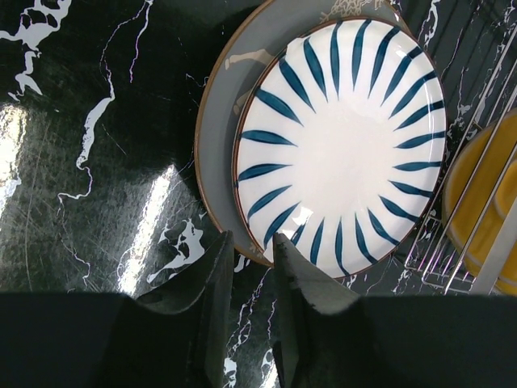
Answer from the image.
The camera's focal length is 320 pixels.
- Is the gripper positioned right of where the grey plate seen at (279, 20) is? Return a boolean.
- false
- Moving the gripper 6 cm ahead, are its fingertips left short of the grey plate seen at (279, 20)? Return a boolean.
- true
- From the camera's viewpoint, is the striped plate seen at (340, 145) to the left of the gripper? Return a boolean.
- false
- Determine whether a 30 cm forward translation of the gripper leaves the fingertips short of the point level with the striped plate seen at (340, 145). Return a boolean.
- false
